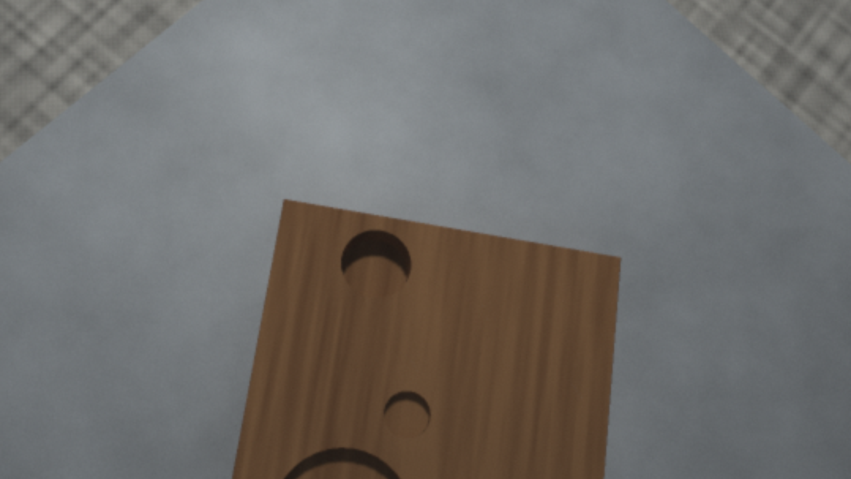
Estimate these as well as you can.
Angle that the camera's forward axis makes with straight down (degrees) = 20 degrees
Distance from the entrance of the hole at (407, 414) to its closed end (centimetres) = 0.4 cm
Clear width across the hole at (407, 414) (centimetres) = 1.7 cm
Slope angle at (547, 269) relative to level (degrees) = 0 degrees
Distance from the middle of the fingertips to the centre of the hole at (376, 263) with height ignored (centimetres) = 9.8 cm
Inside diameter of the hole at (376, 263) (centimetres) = 2.6 cm
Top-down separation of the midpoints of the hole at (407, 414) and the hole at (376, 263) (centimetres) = 5.6 cm
